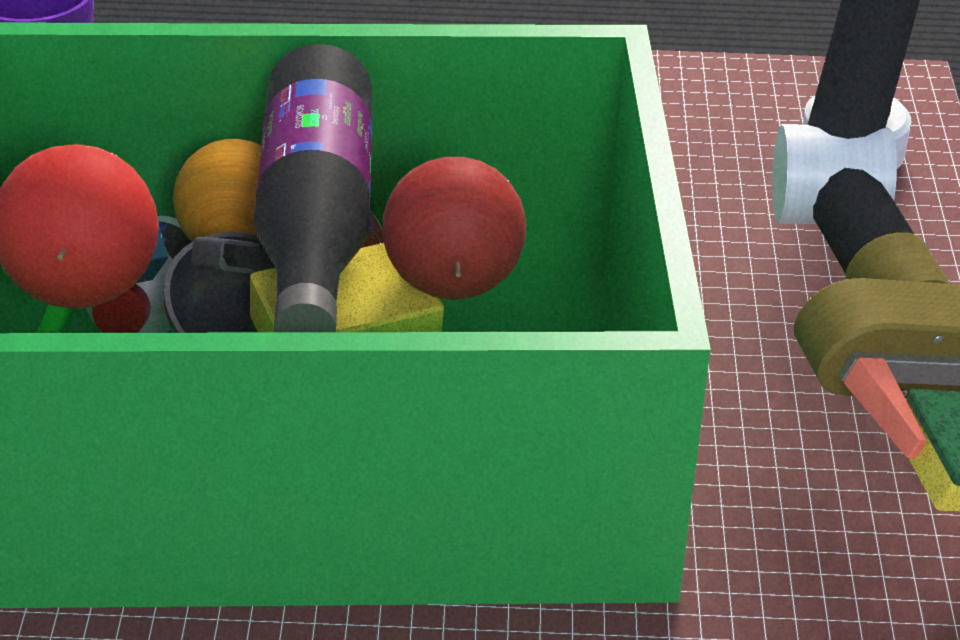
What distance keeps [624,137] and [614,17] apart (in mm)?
2102

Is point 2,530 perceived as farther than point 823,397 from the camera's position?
No

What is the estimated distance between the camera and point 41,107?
1.174m

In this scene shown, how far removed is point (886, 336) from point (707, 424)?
19.3 centimetres

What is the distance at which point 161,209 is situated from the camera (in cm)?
122.3

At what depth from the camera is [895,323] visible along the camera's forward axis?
0.977m

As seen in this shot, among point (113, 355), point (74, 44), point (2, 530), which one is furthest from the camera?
point (74, 44)

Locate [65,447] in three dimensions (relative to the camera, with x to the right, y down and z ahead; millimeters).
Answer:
(-199, 61, 959)

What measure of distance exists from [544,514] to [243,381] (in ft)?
0.557

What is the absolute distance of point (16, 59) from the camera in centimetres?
115.4

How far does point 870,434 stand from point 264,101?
403 millimetres

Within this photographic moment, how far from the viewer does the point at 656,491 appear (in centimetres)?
99.0

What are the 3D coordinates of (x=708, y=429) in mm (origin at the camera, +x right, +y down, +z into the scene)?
(131, 63, 1148)

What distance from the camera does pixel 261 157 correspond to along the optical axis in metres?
1.068

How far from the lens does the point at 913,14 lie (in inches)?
43.53

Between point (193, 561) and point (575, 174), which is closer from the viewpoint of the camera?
point (193, 561)

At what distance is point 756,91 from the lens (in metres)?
1.437
